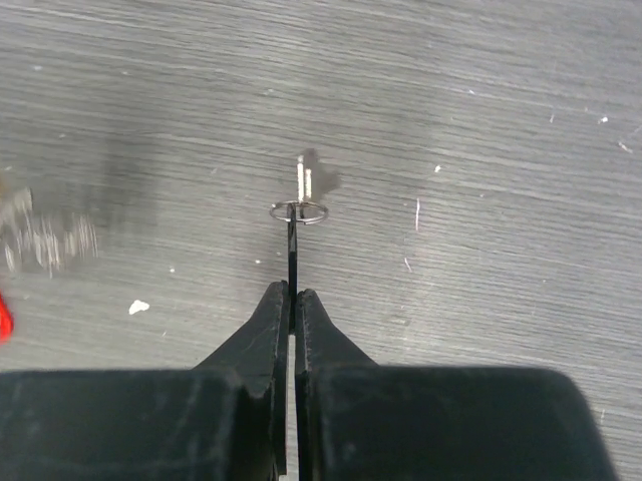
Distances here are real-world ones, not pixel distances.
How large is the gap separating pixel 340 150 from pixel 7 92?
17.1 centimetres

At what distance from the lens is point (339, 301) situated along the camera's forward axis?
0.740 feet

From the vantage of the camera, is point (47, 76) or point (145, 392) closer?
point (145, 392)

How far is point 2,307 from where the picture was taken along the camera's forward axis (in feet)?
0.716

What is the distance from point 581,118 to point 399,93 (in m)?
0.092

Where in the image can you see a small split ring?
[304, 208]

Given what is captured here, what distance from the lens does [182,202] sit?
0.219 meters

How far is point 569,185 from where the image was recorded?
0.225m

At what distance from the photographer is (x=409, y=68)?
8.59 inches

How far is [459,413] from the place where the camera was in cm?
3.3

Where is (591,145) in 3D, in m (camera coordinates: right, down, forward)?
(0.136, -0.048, 0.224)

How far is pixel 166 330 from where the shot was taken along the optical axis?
0.224 metres

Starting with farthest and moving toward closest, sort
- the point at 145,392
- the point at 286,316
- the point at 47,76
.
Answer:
the point at 47,76, the point at 286,316, the point at 145,392

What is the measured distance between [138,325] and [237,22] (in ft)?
0.533

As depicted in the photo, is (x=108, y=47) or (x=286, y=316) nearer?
(x=286, y=316)

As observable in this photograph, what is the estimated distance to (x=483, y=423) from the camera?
0.107ft

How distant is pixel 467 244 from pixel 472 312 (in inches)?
1.41

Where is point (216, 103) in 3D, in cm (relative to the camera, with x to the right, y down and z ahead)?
(-5.3, -6.9, 21.6)
